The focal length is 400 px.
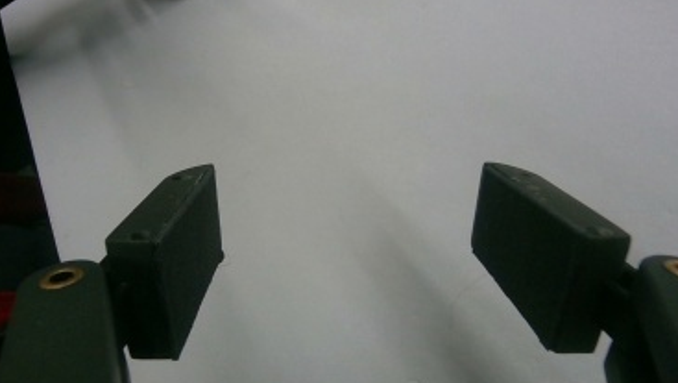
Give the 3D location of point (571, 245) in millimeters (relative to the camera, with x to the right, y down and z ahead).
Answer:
(41, 9, 72)

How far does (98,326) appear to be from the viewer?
57mm

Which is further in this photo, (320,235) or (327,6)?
(327,6)

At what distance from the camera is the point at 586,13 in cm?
20.5

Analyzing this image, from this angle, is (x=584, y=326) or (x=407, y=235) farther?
(x=407, y=235)

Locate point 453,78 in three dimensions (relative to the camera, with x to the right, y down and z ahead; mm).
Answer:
(56, -56, 203)

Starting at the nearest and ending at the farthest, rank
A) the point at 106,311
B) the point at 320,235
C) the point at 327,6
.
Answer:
the point at 106,311
the point at 320,235
the point at 327,6

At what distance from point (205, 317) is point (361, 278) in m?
0.066

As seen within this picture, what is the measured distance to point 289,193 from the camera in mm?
187

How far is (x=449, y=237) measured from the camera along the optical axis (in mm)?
155

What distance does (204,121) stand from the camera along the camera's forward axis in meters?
0.233

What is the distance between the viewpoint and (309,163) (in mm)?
194

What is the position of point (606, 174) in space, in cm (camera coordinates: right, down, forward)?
(10.0, -0.6, 15.5)

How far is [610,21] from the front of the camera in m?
0.198

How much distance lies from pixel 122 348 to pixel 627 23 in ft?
0.784

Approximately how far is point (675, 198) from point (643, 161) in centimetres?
1.7

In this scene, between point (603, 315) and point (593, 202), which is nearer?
point (603, 315)

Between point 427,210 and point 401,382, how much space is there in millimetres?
66

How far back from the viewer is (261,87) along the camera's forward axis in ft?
0.777

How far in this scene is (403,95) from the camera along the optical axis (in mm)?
205

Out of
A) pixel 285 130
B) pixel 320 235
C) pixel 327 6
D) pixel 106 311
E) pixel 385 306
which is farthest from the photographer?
pixel 327 6

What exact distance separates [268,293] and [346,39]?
159mm

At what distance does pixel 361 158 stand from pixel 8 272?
0.217 meters
